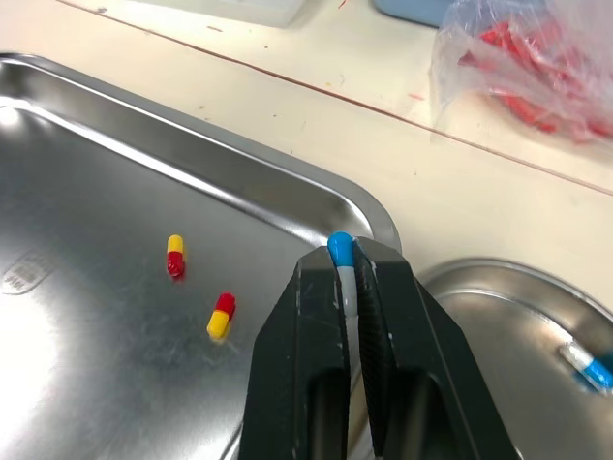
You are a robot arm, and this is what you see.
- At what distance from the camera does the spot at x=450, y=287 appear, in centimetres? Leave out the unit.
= 16.8
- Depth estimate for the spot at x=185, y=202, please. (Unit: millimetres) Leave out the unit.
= 207
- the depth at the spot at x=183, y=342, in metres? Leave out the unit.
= 0.159
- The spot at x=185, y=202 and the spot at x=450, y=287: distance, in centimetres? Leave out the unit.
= 14.2
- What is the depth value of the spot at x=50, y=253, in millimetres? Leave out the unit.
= 184
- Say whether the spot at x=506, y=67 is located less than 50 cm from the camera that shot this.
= Yes.
